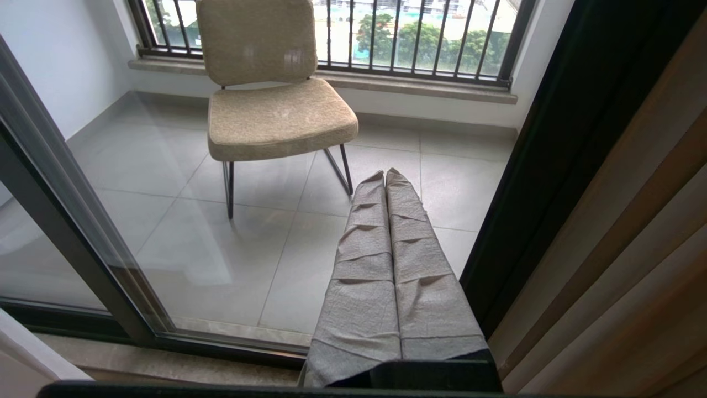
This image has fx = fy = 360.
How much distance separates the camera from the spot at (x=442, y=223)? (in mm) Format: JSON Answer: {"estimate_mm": 1543}
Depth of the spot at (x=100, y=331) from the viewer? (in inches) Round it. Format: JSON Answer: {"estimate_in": 44}
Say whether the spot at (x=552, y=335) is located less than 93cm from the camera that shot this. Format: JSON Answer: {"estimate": true}
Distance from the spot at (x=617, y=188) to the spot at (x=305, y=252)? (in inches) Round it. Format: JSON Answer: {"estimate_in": 44}
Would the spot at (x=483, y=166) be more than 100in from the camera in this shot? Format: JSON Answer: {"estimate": false}
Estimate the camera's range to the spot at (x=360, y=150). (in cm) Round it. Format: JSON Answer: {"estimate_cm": 188}
